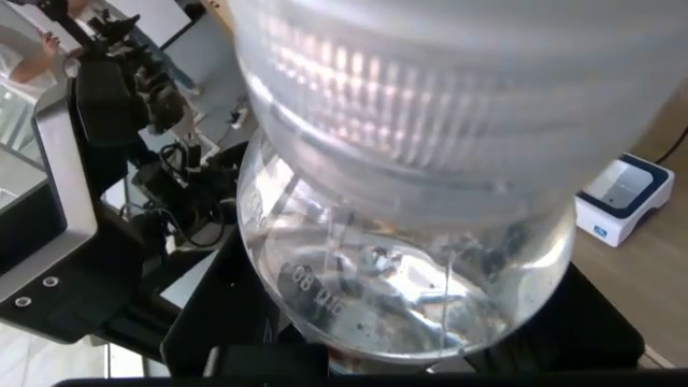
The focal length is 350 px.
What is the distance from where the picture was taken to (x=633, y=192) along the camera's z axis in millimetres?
479

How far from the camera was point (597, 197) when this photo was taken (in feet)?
1.643

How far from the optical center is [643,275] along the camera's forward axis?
479mm

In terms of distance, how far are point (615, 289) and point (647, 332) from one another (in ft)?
0.196

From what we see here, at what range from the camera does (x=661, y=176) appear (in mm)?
469

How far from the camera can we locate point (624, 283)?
1.590 feet

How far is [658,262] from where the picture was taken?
18.89 inches

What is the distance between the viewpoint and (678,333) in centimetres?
43.3

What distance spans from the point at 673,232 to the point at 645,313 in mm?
127

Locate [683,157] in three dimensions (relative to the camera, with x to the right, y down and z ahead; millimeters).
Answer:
(526, -55, 538)

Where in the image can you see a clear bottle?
(409, 194)

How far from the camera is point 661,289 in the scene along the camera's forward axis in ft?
1.520

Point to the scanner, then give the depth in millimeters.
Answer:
[630,194], 481 millimeters

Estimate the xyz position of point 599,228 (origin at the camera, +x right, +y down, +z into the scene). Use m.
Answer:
(0.367, 0.051, 0.497)
